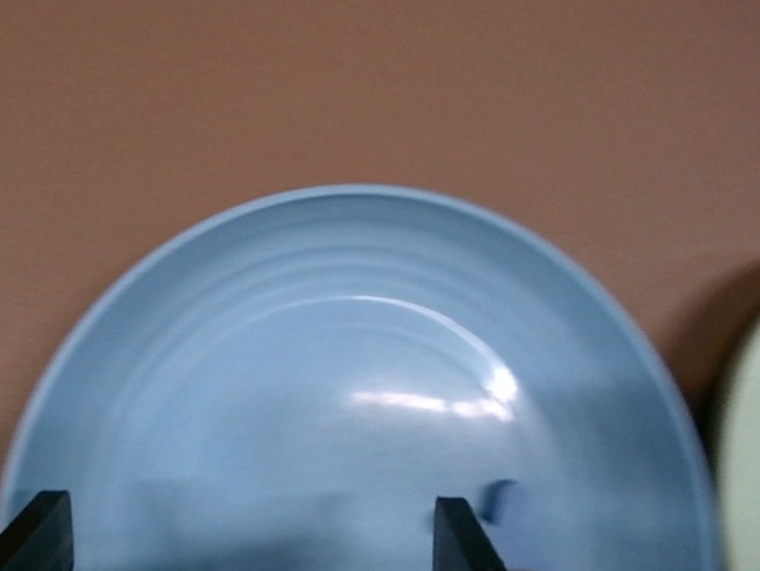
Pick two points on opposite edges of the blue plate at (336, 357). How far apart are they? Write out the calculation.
Physical size ≈ 19.6 cm
Opposite edges: (3, 481), (668, 379)
Size in pixels = √((668 − 3)² + (481 − 379)²) = 673 px
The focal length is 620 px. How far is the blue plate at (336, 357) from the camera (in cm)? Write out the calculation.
Depth = focal length × physical size ÷ size in pixels = 620 × 19.6 ÷ 673 = 18.1 cm
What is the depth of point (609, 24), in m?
0.235
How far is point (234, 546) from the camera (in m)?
0.179
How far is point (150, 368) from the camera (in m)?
0.184
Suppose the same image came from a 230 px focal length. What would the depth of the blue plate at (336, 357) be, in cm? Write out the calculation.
Depth = focal length × physical size ÷ size in pixels = 230 × 19.6 ÷ 673 = 6.7 cm
